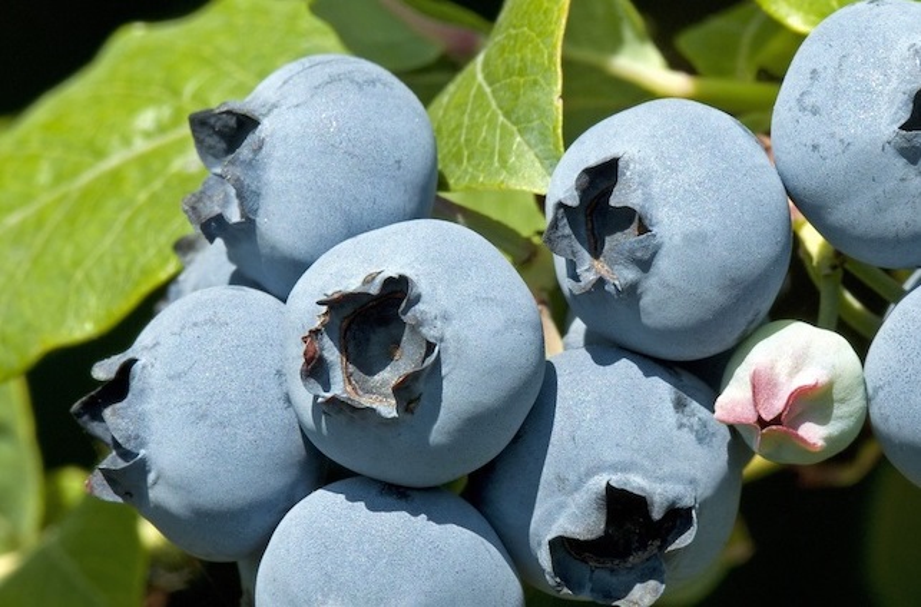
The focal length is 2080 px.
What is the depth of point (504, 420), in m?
0.115
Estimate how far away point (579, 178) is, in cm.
11.4
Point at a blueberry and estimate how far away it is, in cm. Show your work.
Pixel: (204, 424)
Edges: (192, 292), (212, 559)
Span in pixels = sqrt((212 - 192)^2 + (559 - 292)^2) = 268 px
True span ≈ 1.5 cm
Depth = focal length * true span / span in pixels = 2080 * 1.5 / 268 = 11.6 cm
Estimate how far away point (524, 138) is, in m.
0.130
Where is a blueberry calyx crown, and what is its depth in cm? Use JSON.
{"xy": [368, 350], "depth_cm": 11.3}
